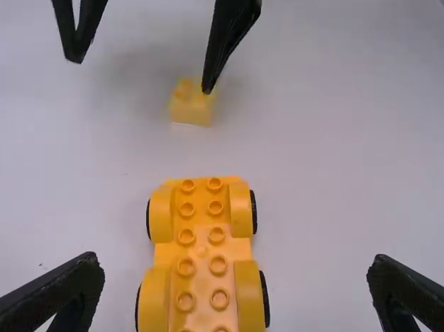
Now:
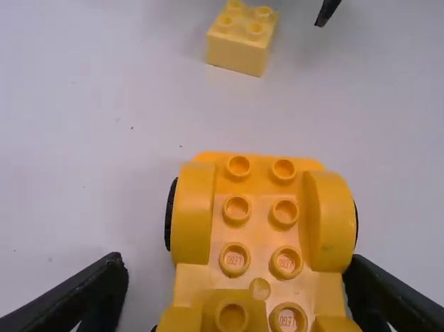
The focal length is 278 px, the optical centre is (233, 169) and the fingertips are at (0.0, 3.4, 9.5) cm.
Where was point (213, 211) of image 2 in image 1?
[173, 212]
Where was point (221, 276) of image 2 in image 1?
[179, 247]
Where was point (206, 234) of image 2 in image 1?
[169, 225]
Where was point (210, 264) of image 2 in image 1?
[173, 241]
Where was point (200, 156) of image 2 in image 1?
[166, 182]
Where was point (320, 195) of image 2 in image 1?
[231, 194]
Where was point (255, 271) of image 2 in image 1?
[199, 241]
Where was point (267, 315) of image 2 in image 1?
[206, 263]
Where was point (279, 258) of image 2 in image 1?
[212, 233]
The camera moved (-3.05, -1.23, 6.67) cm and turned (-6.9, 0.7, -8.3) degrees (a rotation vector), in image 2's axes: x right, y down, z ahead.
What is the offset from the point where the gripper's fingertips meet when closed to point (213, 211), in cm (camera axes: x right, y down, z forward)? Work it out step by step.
Match in image 1: (173, 212)
Lens distortion: small
Without the rotation = (173, 212) rotated by (6.9, -0.7, 8.3) degrees = (167, 169)
Parallax in x = 167 − 213 = -46 px
Pixels from centre = 167 − 233 = -66 px
Depth = (focal length × move right − pixels from centre × move ahead) ÷ parallax = (278 × (-3.05) − (-66) × 6.67) ÷ (-46) = (-847.9 − (-440.22)) ÷ (-46) = -407.68 ÷ (-46) = 8.9 cm
Right of the camera = (x − centre x) × depth ÷ focal length = (213 − 233) × 8.9 ÷ 278 = -0.6 cm
Down from the camera = (y − centre y) × depth ÷ focal length = (211 − 169) × 8.9 ÷ 278 = 1.3 cm
From the fingertips = (right, down, depth) − fingertips = (-0.6, 1.3, 8.9) − (0.0, 3.4, 9.5) = (-0.6, -2.1, -0.6) cm
If I closed now, would that point be between the fingertips? no
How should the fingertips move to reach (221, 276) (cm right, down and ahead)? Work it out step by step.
Match in image 1: (179, 247)
Lens distortion: small
Without the rotation = (179, 247) rotated by (6.9, -0.7, 8.3) degrees = (169, 204)
Parallax in y = 204 − 276 = -72 px
Pixels from centre = 204 − 169 = 35 px
Depth = (focal length × move down − pixels from centre × move ahead) ÷ parallax = (278 × (-1.23) − 35 × 6.67) ÷ (-72) = (-341.94 − 233.45) ÷ (-72) = -575.39 ÷ (-72) = 8.0 cm
Right of the camera = (x − centre x) × depth ÷ focal length = (221 − 233) × 8.0 ÷ 278 = -0.3 cm
Down from the camera = (y − centre y) × depth ÷ focal length = (276 − 169) × 8.0 ÷ 278 = 3.1 cm
From the fingertips = (right, down, depth) − fingertips = (-0.3, 3.1, 8.0) − (0.0, 3.4, 9.5) = (-0.3, -0.3, -1.5) cm
If I closed now, would that point be between the fingertips? yes
